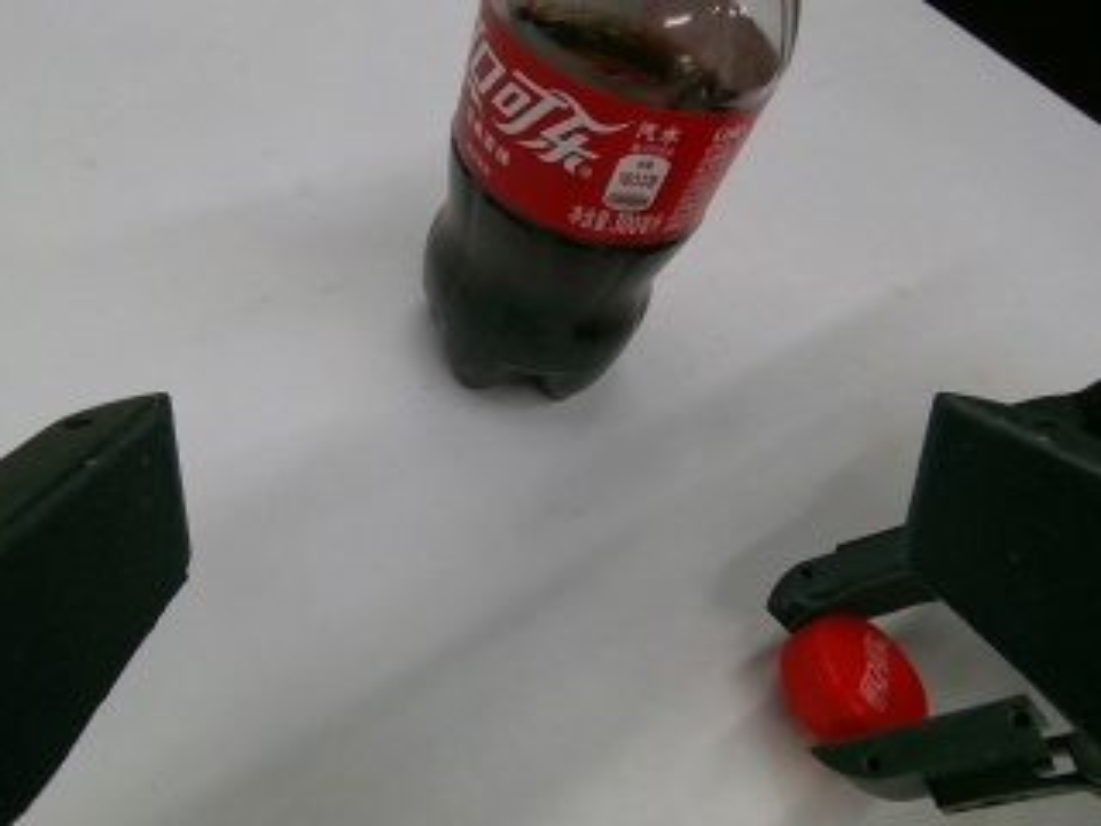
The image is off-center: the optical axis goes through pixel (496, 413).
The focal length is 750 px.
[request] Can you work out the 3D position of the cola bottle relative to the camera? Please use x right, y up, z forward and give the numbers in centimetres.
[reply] (1.9, 4.9, 14.9)
